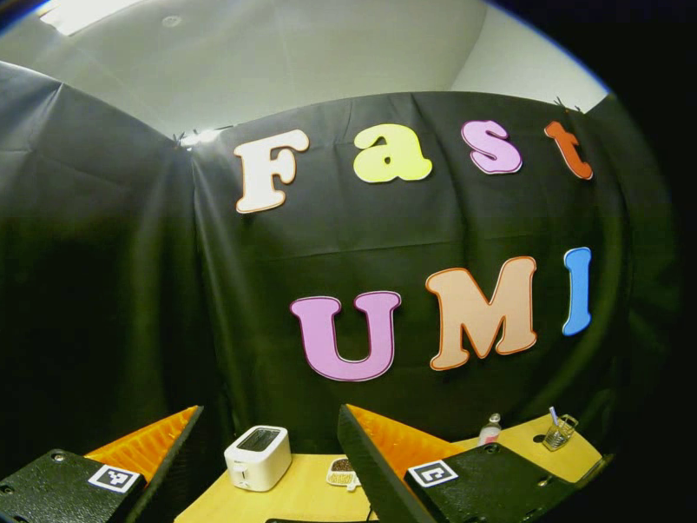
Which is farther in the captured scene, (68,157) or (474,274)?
(474,274)

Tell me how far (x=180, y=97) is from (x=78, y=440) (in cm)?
164.9

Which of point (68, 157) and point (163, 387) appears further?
point (163, 387)

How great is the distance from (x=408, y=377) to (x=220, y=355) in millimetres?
590

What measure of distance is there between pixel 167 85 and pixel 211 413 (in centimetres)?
183.2

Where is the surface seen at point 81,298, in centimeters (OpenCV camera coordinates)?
(-49.6, 7.0, 33.8)

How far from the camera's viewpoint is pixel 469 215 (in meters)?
0.721

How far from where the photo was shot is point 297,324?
2.489 ft

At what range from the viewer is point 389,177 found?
0.759 m

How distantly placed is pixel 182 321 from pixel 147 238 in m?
0.285

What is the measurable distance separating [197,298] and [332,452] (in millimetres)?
745

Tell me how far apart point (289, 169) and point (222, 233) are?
0.315 m

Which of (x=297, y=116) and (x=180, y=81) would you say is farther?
(x=180, y=81)

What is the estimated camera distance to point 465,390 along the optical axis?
2.301 feet

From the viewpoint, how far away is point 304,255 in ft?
2.518

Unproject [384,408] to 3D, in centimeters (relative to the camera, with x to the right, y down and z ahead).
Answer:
(13.6, 47.5, 70.8)

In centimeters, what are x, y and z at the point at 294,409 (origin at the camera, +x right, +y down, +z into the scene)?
(-14.0, 52.4, 74.3)

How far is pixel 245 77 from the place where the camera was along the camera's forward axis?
3.451 ft

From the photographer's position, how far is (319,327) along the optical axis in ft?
2.439

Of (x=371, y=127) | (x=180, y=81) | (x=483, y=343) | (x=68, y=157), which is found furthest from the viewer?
(x=180, y=81)

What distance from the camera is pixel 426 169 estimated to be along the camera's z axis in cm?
75.0

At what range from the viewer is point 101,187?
0.422 metres

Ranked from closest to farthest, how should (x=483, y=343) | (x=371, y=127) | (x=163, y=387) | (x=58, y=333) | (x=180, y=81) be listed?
(x=58, y=333) < (x=163, y=387) < (x=483, y=343) < (x=371, y=127) < (x=180, y=81)
